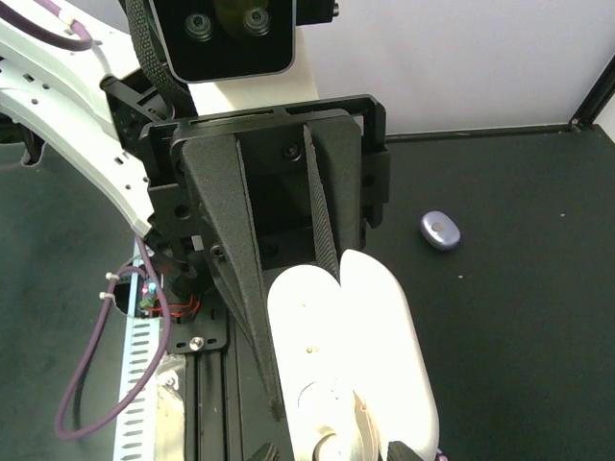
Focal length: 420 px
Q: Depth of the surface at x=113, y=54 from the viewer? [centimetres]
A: It's about 29.8 centimetres away.
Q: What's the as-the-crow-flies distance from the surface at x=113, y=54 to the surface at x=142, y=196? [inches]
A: Around 5.8 inches, point to point.
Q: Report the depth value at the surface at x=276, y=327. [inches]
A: It's 4.9 inches away.
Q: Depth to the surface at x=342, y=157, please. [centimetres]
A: I'd say 15.0 centimetres.
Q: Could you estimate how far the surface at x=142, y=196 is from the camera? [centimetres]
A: It's 41.0 centimetres away.
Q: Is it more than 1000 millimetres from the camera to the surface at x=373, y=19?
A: no
